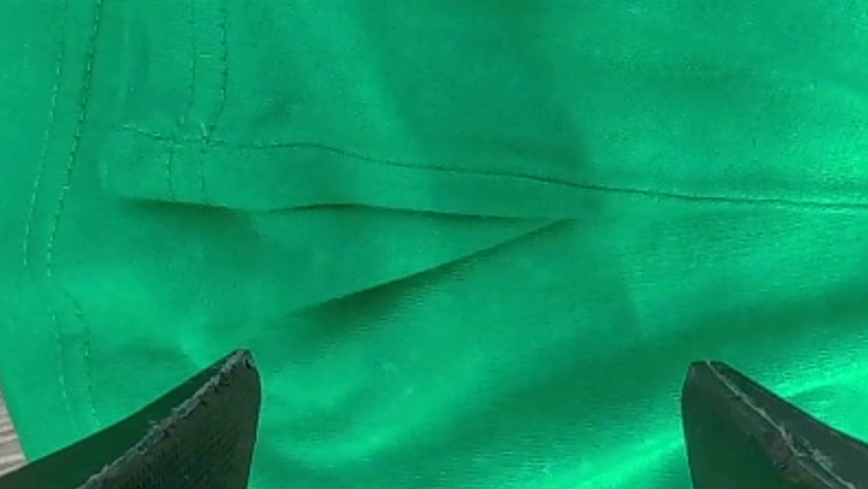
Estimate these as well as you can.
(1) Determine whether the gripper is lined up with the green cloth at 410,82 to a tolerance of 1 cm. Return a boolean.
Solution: false
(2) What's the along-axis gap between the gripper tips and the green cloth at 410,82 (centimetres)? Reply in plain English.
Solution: The fingertips would draw level with the green cloth at 410,82 after a forward move of 4.5 cm.
